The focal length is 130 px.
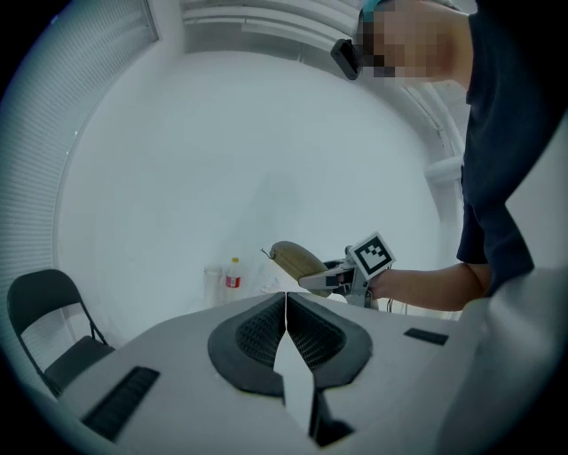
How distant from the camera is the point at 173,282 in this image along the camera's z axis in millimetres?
490

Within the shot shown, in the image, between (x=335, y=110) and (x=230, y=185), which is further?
(x=335, y=110)

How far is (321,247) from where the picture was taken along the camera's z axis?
0.683m

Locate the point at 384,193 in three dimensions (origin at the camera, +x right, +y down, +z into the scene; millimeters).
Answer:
(732, -247, 835)

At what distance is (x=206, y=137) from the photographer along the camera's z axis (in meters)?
0.560

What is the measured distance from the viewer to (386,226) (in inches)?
32.41

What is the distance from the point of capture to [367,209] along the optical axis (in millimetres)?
780

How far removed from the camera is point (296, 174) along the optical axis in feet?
2.187

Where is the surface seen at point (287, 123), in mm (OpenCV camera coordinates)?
(13, -609, 670)

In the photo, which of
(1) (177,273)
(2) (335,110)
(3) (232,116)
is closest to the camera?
(1) (177,273)

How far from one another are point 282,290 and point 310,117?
102.9 cm

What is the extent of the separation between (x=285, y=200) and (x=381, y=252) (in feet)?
1.691

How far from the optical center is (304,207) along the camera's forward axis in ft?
2.195

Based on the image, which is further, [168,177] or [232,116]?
[232,116]

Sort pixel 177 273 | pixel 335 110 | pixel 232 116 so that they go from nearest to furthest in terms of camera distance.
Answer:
1. pixel 177 273
2. pixel 232 116
3. pixel 335 110

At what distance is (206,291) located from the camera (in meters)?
0.498

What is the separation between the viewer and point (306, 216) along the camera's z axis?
669 mm

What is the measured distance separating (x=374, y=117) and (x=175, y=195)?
1.645 metres

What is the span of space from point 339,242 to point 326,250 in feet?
0.315

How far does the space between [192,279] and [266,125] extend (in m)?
0.875

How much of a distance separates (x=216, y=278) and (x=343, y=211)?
728 mm

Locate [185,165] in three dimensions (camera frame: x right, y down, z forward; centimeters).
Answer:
(-48.2, -29.8, 53.2)

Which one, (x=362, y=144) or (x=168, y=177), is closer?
(x=168, y=177)
